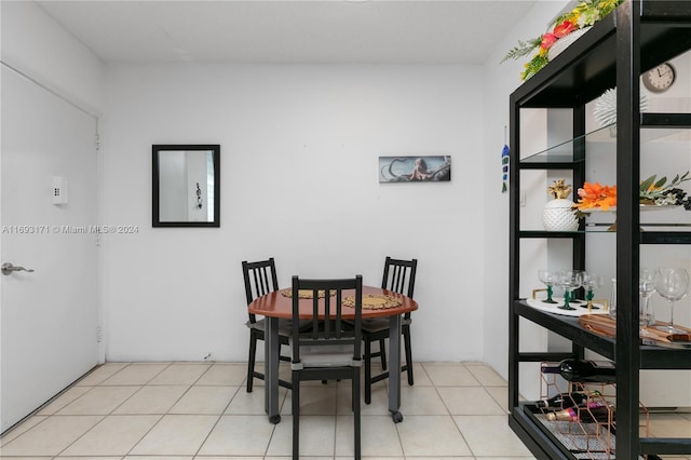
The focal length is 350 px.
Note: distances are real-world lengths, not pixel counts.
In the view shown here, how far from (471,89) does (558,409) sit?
109 inches

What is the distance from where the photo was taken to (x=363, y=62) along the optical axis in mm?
3297

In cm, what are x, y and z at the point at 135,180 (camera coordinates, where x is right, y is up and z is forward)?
(-201, 47, 332)

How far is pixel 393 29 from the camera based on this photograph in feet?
9.09

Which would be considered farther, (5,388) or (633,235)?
(5,388)

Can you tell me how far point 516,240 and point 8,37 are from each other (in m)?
3.37

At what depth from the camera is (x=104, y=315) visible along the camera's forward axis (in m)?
3.29

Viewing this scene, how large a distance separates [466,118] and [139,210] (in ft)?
10.7

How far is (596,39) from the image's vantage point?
129cm

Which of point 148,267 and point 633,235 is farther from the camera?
point 148,267

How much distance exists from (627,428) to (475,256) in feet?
7.48

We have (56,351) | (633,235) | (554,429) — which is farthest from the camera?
(56,351)

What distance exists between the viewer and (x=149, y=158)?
3320 millimetres

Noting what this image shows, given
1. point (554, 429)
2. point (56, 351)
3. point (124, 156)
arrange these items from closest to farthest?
point (554, 429) → point (56, 351) → point (124, 156)

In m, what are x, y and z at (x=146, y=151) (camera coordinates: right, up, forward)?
(-1.91, 0.75, 3.32)

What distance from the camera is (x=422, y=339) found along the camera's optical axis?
11.0 ft

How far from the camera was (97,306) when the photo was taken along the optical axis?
3.25m

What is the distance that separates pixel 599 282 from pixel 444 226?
1.68 m

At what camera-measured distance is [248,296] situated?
2.71 m

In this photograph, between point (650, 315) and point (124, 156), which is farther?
point (124, 156)

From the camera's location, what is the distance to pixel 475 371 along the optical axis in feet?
10.1

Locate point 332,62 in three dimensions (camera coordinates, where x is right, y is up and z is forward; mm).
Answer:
(-128, 1596, 3295)

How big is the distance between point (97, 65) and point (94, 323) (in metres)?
2.38
